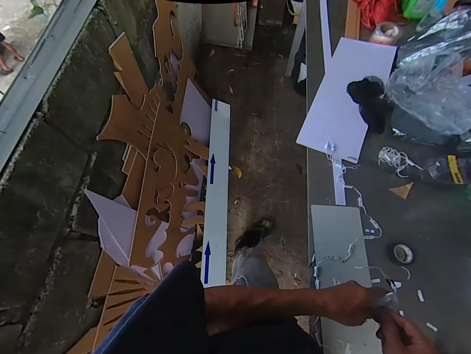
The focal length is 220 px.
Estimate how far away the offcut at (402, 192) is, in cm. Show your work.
Edge pixels: (389, 190), (413, 183)
Actual span ≈ 7.8 cm
Span in pixels = √((413 - 389)² + (190 - 183)²) = 25 px
Depth = focal length · actual span / span in pixels = 220 · 7.8 / 25 = 68.6 cm
